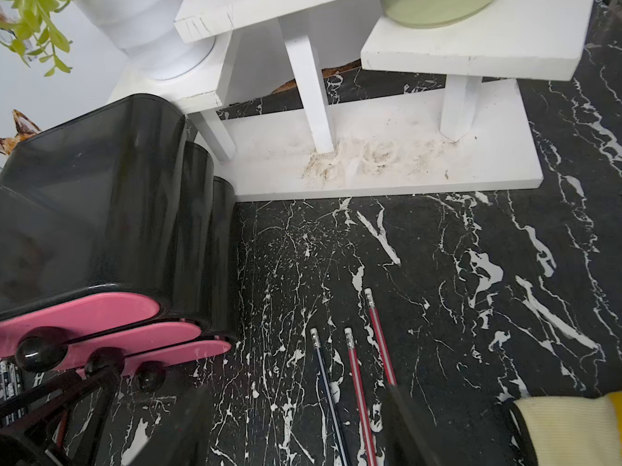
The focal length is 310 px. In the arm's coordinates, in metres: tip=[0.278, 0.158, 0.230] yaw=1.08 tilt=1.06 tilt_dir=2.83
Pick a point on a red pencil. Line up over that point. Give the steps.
Red pencil: pixel (351, 346)
Where the gripper would land: (373, 425)
Gap right in the image: about -0.013 m
Gap up in the image: about 0.062 m
Image right, in the arm's axes = (cos(yaw), sin(yaw)) = (cos(1.08), sin(1.08)) = (0.471, 0.882)
Image up, in the arm's axes = (-sin(yaw), cos(yaw)) = (-0.882, 0.471)
Move = gap right * image right + gap up * image up = -0.013 * (0.471, 0.882) + 0.062 * (-0.882, 0.471) = (-0.061, 0.018) m
New position = tip + move = (0.278, 0.158) + (-0.061, 0.018) = (0.217, 0.176) m
Length of the move = sqrt((-0.061)^2 + 0.018^2) = 0.064 m
Lined up already (within 0.02 m)? 0.064 >= 0.02, so no
